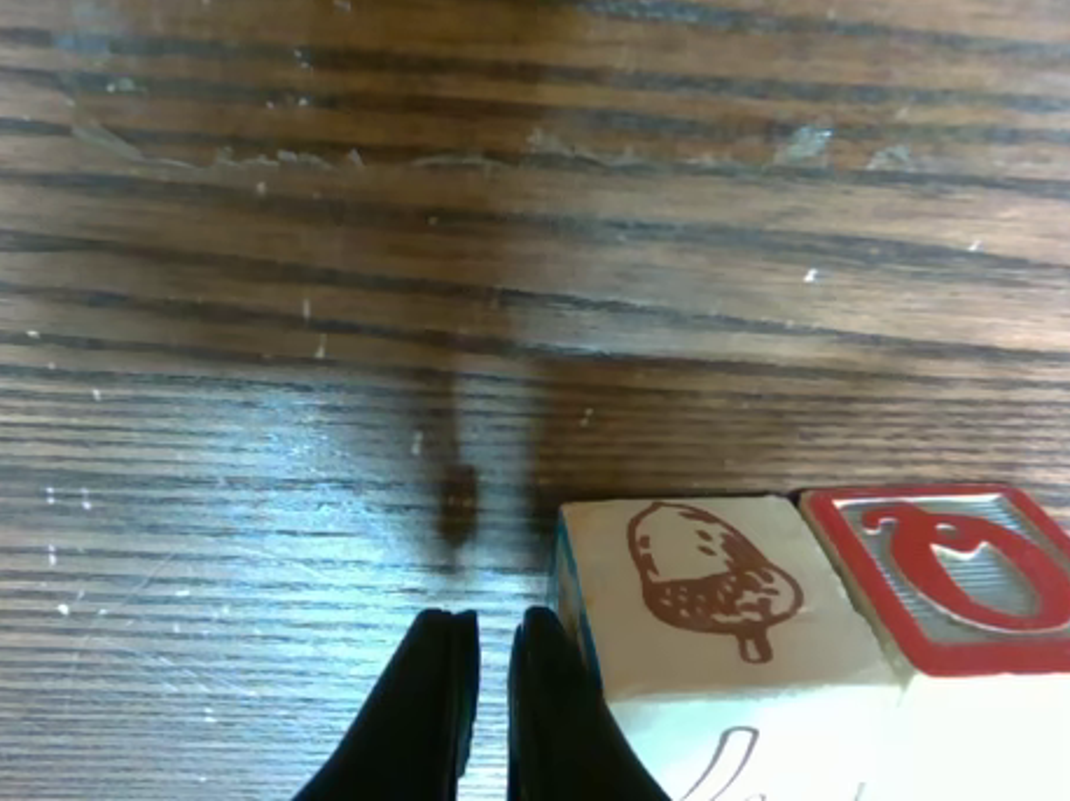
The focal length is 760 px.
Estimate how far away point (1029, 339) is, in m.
0.089
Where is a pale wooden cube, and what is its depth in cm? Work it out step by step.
Position in the image: (723, 634)
Edges: (582, 649), (879, 649)
Size in the image = 879 − 582 = 297 px
Actual size ≈ 3.0 cm
Depth = focal length × actual size / size in the image = 760 × 3.0 / 297 = 7.7 cm
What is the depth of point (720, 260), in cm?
8.2
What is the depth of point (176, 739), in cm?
11.9
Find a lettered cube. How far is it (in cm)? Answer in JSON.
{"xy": [1043, 669], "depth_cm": 7.4}
